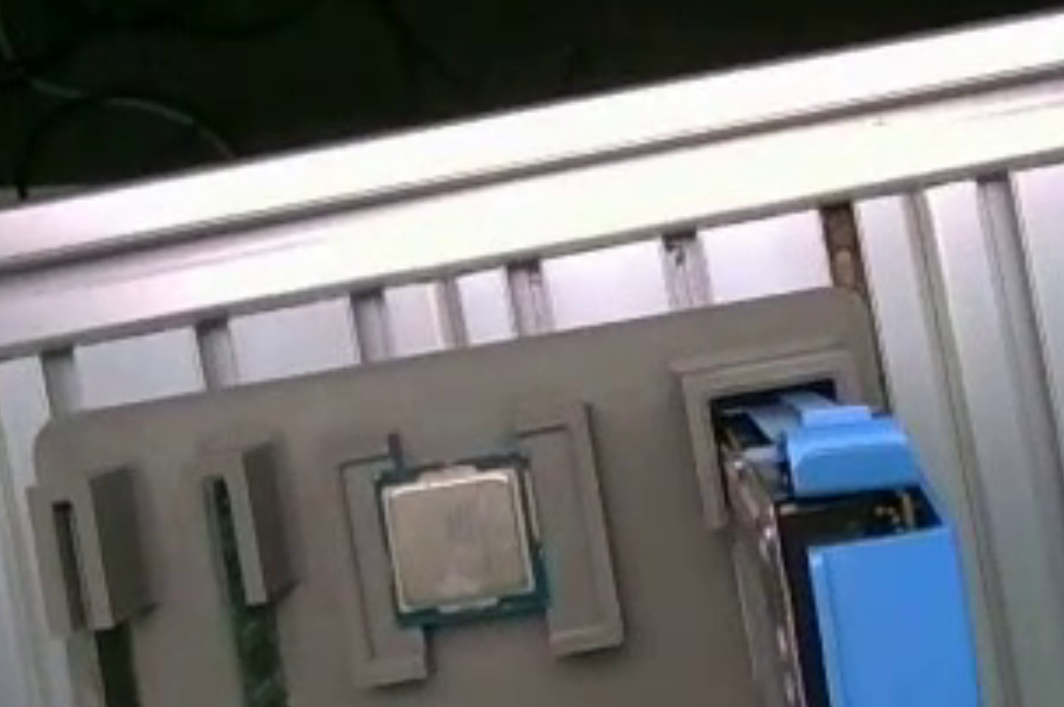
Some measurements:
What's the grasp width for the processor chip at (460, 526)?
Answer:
around 33 millimeters
